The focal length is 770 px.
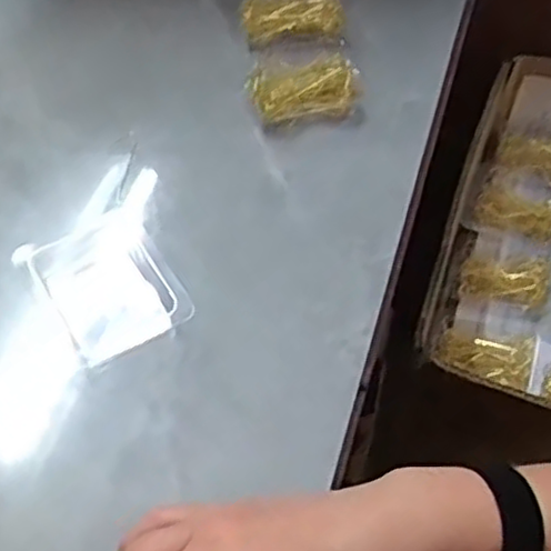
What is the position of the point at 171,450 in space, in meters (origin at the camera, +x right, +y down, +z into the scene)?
(-0.055, 0.093, 0.405)

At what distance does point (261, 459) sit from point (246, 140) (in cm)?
23.1

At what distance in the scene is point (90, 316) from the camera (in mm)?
453

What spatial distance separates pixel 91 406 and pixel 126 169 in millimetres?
171

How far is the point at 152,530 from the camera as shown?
347mm

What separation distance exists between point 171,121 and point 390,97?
15.3cm

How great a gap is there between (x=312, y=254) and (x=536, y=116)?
0.373 meters

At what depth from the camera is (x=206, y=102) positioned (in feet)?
1.818

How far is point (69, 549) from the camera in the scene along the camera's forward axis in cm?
37.2

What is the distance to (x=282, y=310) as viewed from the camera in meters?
0.464

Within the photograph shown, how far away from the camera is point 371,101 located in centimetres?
55.4

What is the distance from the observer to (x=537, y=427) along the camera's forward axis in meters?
0.514

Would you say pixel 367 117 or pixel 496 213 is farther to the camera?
pixel 496 213

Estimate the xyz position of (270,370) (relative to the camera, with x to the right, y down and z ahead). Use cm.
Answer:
(-0.3, 5.5, 43.8)

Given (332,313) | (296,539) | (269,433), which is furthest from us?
(332,313)

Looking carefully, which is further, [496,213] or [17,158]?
[496,213]

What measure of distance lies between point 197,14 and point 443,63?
190mm

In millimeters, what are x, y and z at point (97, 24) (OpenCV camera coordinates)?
(-133, -186, 612)

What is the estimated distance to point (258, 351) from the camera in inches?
17.59

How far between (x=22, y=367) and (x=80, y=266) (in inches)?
2.92

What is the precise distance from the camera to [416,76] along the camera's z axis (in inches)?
22.50

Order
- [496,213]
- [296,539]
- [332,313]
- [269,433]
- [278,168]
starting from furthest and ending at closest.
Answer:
[496,213] > [278,168] > [332,313] > [269,433] > [296,539]
